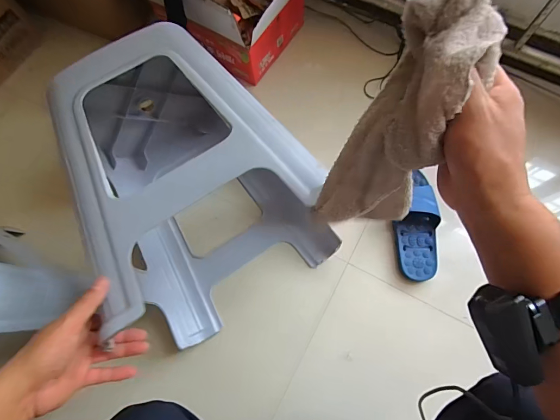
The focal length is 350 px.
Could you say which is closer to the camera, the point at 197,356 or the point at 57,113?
the point at 57,113

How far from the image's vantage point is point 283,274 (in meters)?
0.79

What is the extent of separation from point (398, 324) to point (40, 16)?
1255mm

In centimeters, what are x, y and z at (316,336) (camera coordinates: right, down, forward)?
(8.0, 27.3, 74.4)

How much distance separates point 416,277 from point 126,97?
73.4 centimetres

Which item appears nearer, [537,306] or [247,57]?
[537,306]

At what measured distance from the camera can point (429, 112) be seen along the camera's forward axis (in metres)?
0.25

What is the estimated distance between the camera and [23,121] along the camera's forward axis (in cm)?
102.5

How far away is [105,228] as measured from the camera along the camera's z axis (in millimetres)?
465

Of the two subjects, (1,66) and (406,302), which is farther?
(1,66)

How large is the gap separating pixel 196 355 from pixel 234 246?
24.6 cm

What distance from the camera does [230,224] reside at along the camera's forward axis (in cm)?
82.1

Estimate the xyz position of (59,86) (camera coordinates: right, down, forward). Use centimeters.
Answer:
(-37.5, -21.0, 60.0)

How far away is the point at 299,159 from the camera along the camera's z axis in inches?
18.84

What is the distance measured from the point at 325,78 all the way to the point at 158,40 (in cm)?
66.4

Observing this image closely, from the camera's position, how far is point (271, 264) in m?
0.80

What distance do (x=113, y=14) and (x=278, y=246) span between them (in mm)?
828

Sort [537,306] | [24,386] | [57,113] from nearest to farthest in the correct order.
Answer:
[537,306] → [24,386] → [57,113]

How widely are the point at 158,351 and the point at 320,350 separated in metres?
0.34

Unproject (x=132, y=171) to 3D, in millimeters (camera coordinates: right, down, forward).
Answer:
(-360, -94, 859)

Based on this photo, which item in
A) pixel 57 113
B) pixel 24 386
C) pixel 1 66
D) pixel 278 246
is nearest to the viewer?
pixel 24 386

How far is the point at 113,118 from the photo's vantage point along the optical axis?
0.76 meters

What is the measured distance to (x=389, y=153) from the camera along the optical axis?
1.007ft
